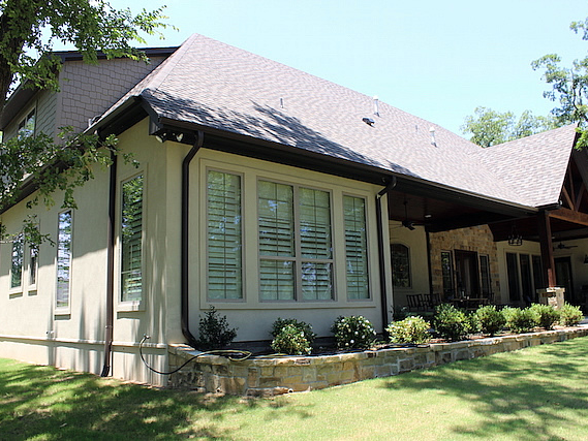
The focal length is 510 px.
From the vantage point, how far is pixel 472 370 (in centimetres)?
687

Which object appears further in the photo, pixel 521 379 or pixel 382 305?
pixel 382 305

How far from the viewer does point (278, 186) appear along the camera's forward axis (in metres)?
7.94

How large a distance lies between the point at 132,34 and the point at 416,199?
22.1 ft

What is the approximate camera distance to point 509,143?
1656 centimetres

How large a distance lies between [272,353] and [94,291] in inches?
125

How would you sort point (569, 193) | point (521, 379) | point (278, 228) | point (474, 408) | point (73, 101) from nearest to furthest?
point (474, 408), point (521, 379), point (278, 228), point (73, 101), point (569, 193)

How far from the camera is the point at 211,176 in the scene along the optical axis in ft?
23.6

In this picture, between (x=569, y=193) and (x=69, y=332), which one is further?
(x=569, y=193)

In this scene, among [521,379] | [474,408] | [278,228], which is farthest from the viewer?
[278,228]

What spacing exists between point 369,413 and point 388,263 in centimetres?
443

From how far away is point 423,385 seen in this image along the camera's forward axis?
6.07 m

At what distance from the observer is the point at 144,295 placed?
6848 mm

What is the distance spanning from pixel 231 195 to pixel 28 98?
6.99 meters

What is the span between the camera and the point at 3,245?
1282 cm

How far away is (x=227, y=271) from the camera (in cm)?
709

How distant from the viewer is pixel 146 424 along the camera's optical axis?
4.88 metres

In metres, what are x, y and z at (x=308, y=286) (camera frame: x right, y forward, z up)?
(0.23, 8.07, -1.04)

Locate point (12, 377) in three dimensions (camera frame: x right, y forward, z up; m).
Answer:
(-4.32, 7.98, -2.41)

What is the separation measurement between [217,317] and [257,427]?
2219 mm

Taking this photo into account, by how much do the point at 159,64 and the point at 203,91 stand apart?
3302 millimetres

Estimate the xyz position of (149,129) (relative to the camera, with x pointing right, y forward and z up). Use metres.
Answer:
(-1.88, 6.71, 1.18)

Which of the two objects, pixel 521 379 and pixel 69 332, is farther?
pixel 69 332
